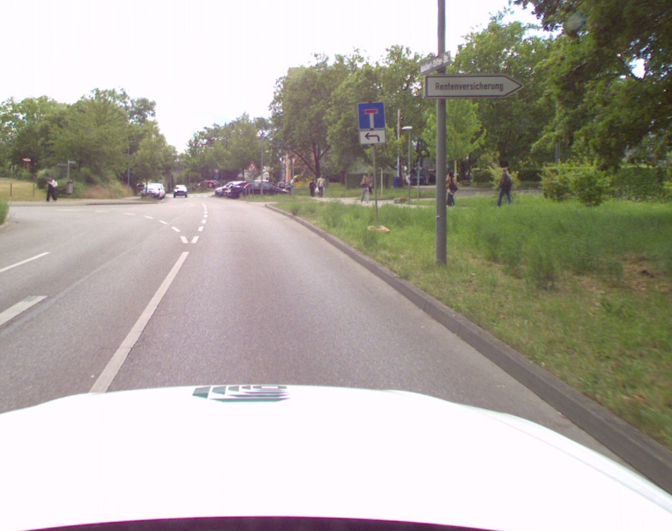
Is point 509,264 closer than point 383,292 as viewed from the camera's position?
No

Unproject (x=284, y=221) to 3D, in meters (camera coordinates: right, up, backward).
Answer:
(-1.80, 1.45, -19.19)

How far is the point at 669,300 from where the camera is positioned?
6.80m

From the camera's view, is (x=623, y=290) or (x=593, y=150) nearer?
(x=623, y=290)

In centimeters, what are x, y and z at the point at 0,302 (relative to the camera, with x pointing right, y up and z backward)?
(-399, -47, -642)

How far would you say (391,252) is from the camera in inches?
401

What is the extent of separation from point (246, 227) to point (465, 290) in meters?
10.0

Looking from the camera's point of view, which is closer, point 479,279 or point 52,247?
point 479,279

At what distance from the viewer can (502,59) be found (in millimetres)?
43271

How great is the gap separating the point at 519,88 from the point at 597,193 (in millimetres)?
17926

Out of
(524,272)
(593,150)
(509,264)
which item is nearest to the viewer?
(524,272)

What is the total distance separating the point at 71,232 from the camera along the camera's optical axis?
14539mm

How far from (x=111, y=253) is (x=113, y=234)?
12.6 feet

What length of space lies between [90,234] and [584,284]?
11.4 meters

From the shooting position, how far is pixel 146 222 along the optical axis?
18.0 metres

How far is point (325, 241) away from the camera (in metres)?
13.1

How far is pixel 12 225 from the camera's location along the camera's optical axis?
54.6 ft

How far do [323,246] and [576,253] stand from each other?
5.03 m

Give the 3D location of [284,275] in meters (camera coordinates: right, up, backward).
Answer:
(-0.82, -0.13, -8.71)

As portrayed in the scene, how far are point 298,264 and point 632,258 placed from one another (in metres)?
4.99

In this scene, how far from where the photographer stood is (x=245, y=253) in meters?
10.9

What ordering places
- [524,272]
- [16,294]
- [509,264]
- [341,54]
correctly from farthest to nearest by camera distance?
1. [341,54]
2. [509,264]
3. [524,272]
4. [16,294]

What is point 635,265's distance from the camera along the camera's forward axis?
30.8 ft
